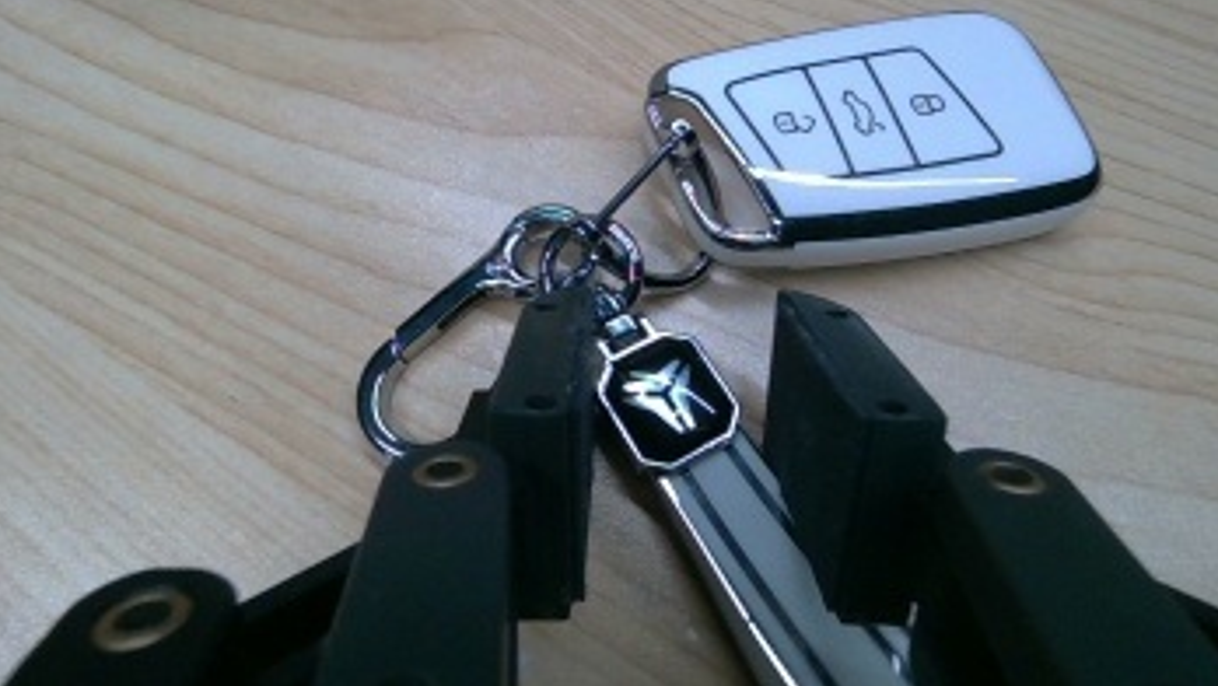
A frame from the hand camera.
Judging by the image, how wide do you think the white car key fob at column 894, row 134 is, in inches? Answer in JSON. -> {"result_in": 1.5}
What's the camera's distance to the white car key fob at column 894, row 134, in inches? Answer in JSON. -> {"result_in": 4.5}
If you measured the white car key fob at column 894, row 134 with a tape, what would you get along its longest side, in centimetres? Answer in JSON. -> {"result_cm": 6.3}
